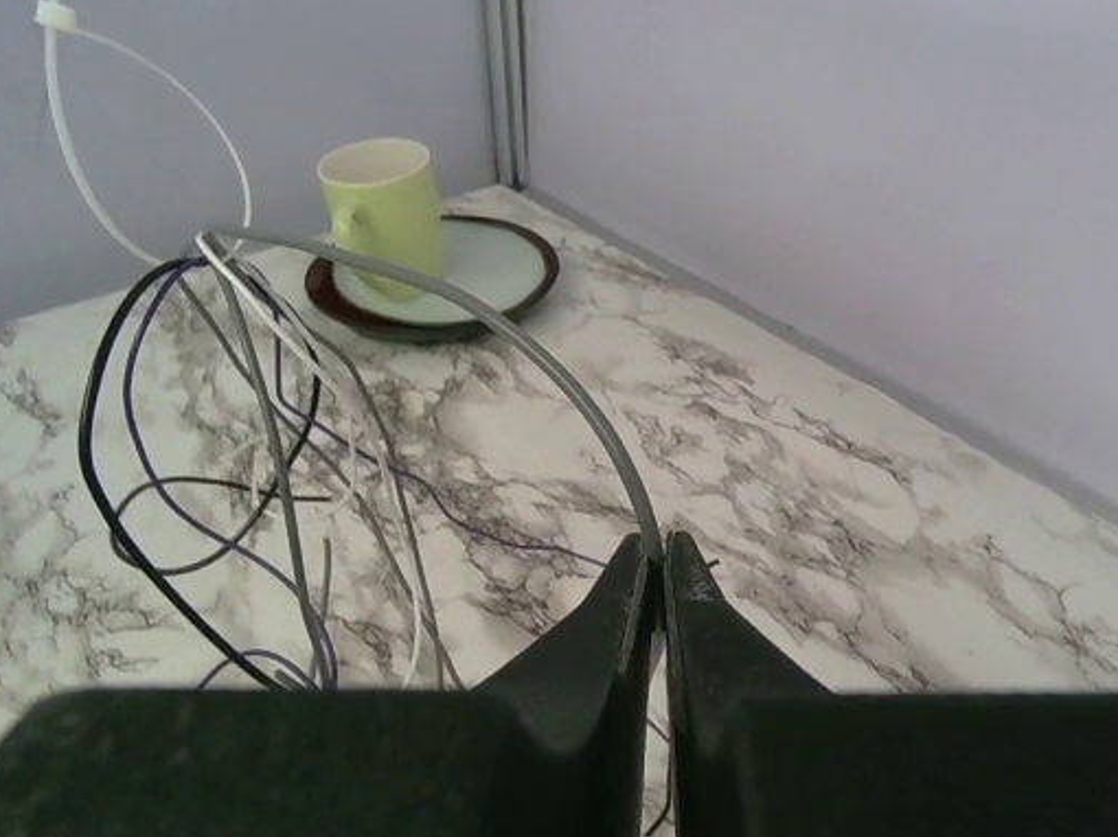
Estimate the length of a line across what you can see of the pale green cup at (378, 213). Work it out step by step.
True span ≈ 8.4 cm
Endpoints: (331, 224), (438, 200)
Apparent span = sqrt((438 - 331)^2 + (224 - 200)^2) = 110 px
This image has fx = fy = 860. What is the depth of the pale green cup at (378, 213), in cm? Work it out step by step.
Distance = focal length * true span / apparent span = 860 * 8.4 / 110 = 65.7 cm
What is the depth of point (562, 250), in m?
0.81
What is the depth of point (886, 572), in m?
0.50
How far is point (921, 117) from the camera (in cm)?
58.2
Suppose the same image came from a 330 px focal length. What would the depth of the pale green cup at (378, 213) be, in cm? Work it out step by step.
Distance = focal length * true span / apparent span = 330 * 8.4 / 110 = 25.2 cm
